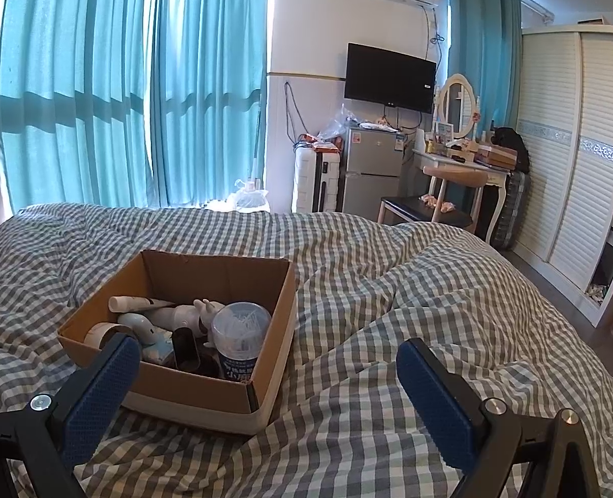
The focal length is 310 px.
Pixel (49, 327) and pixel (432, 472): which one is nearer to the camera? pixel (432, 472)
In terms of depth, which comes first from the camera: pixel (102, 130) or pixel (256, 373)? pixel (256, 373)
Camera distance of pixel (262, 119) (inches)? ~88.6 inches
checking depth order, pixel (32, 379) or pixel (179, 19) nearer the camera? pixel (32, 379)
